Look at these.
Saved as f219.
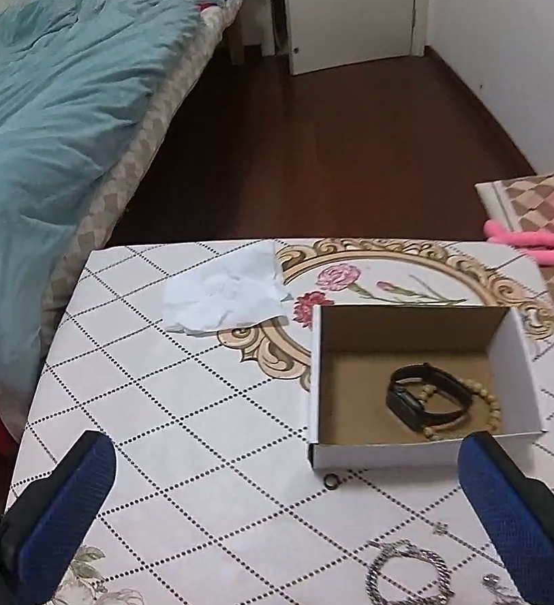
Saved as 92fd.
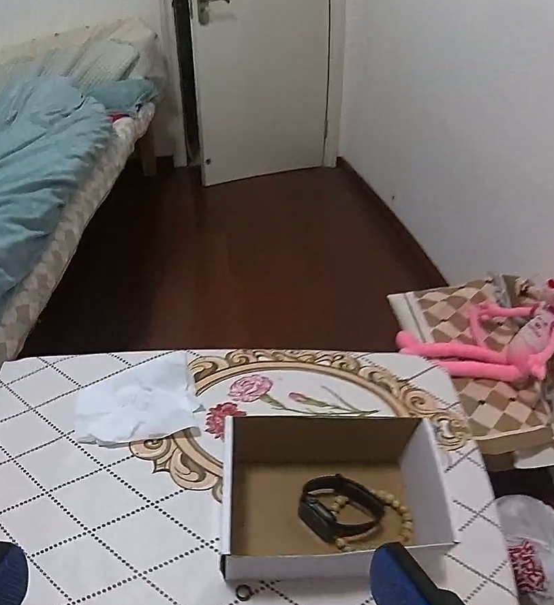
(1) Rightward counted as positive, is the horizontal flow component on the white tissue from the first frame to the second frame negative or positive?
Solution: Negative.
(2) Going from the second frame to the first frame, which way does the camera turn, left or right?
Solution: Left.
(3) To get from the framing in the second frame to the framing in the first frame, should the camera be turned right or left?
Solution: Left.
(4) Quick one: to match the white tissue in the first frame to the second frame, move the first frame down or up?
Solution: Down.
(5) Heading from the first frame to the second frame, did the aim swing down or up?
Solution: Up.
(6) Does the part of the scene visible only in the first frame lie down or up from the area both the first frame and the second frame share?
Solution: Down.
